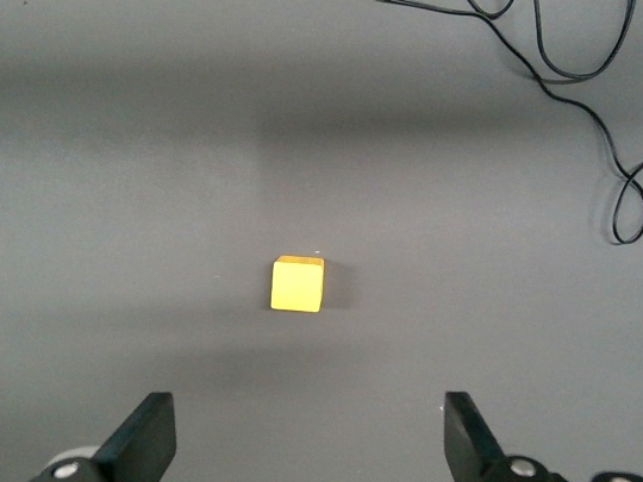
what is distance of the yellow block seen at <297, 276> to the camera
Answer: Roughly 47.7 cm.
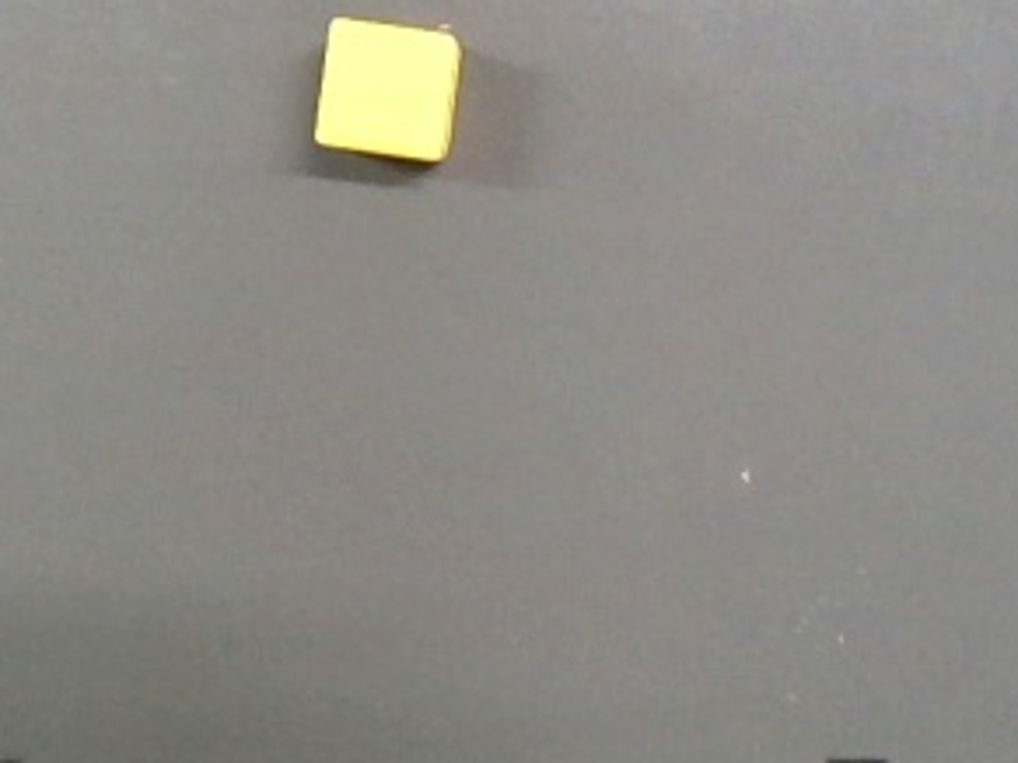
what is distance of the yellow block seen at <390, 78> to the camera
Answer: Roughly 53.3 cm.
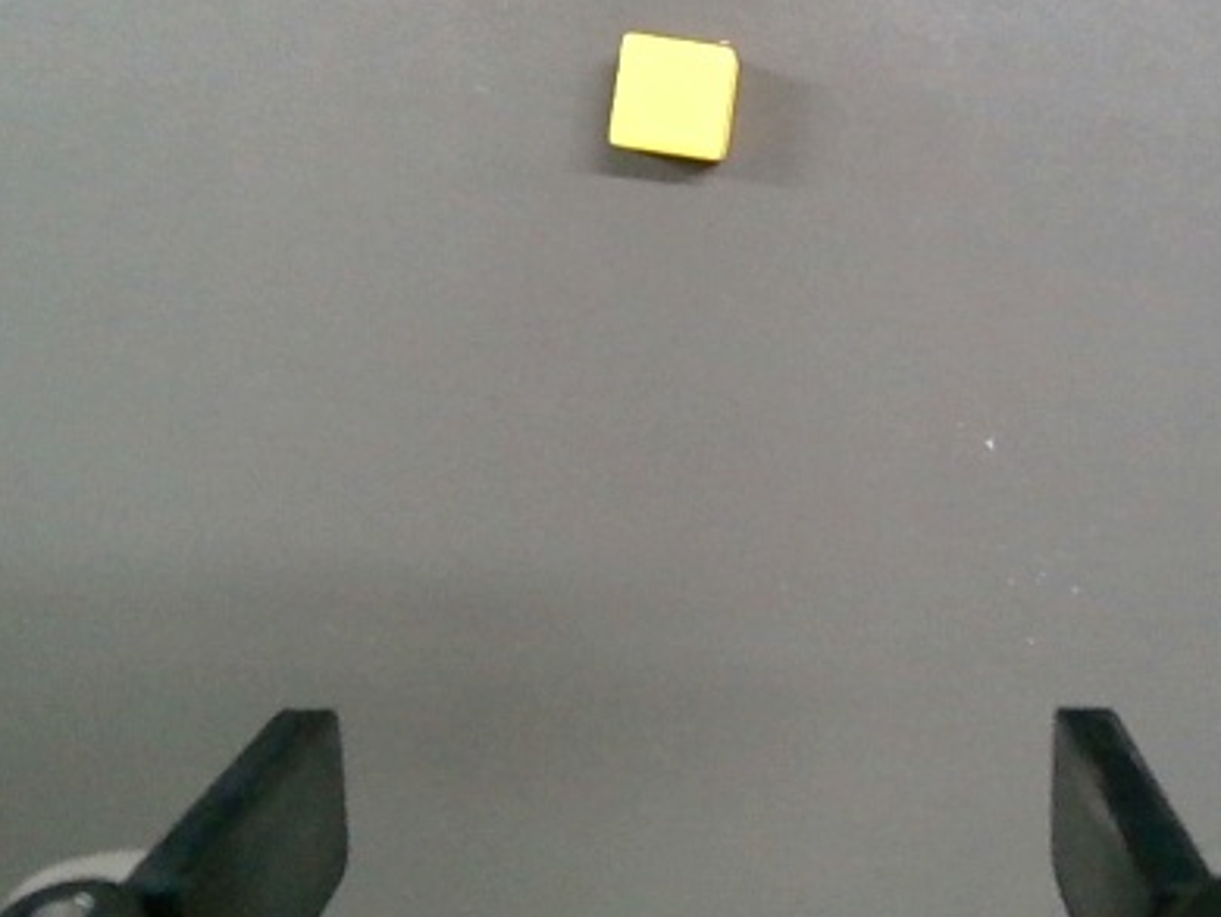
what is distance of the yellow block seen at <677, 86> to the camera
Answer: Roughly 53.6 cm.
